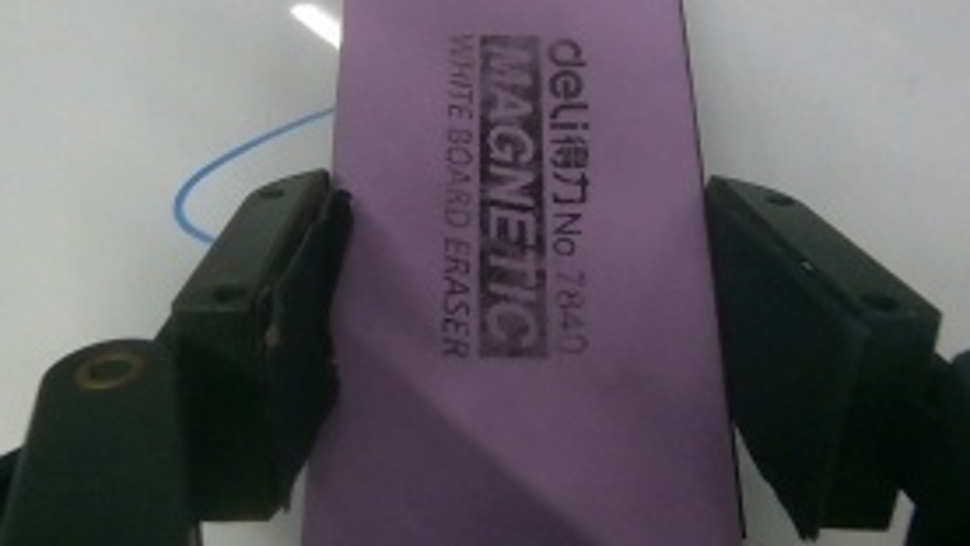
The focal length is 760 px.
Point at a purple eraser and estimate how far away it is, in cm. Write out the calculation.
Position in the image: (520, 474)
Edges: (351, 241), (705, 241)
Span in pixels = 705 - 351 = 354 px
Actual span ≈ 4.0 cm
Distance = focal length * actual span / span in pixels = 760 * 4.0 / 354 = 8.6 cm
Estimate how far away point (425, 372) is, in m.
0.083
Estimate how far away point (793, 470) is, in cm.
7.4
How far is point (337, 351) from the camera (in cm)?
8.5
